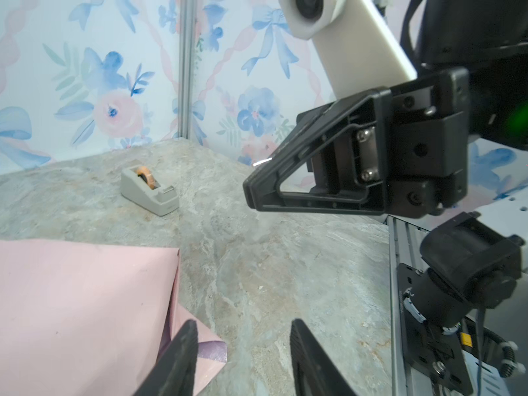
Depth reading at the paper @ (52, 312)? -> approximately 17.3 centimetres
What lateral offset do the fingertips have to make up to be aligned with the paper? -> 15.0 centimetres left
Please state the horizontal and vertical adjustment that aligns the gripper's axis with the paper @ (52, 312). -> 15.0 centimetres left, 6.1 centimetres down
